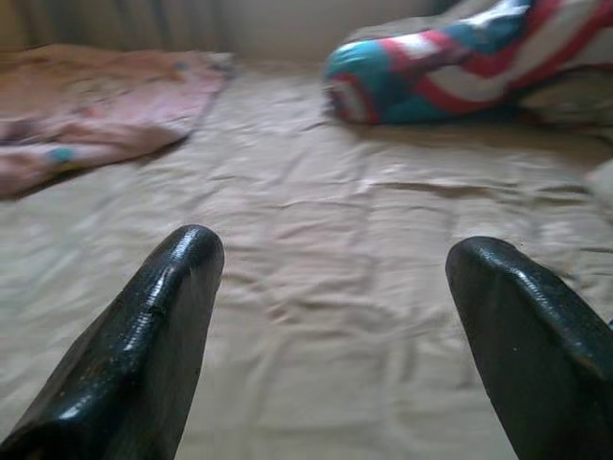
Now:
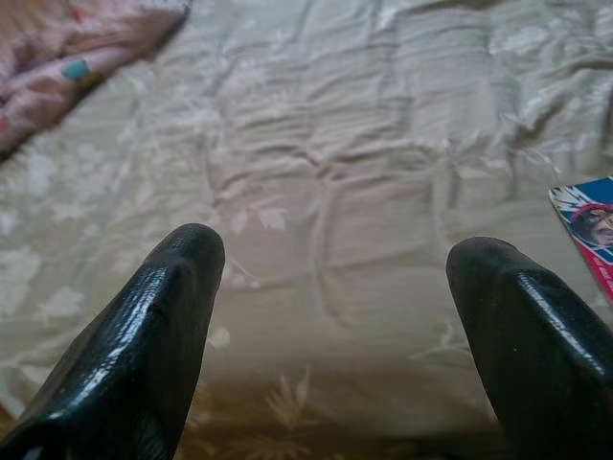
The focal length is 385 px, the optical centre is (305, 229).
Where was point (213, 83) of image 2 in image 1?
[191, 200]
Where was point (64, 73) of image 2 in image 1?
[53, 155]
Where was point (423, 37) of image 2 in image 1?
[396, 209]
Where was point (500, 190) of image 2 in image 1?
[456, 372]
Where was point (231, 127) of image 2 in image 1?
hidden
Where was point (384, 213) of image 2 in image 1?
[332, 372]
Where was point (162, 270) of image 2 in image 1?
on the gripper
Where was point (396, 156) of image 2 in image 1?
[354, 313]
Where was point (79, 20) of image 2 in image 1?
[86, 118]
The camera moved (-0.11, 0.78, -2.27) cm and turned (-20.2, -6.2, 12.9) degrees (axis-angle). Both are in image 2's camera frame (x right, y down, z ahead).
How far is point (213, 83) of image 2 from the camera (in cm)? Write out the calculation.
Match in image 1: (191, 200)
Lens distortion: small
With the camera's turn undone = (191, 200) rotated by (20.2, 6.2, -12.9) degrees = (208, 82)
Parallax in x = 208 − 213 = -5 px, too small to triangulate
Depth ≈ 64.9 cm
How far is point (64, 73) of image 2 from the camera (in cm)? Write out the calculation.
Match in image 1: (53, 155)
Lens distortion: small
With the camera's turn undone = (53, 155) rotated by (20.2, 6.2, -12.9) degrees = (60, 70)
Parallax in x = 60 − 64 = -4 px, too small to triangulate
Depth ≈ 67.6 cm
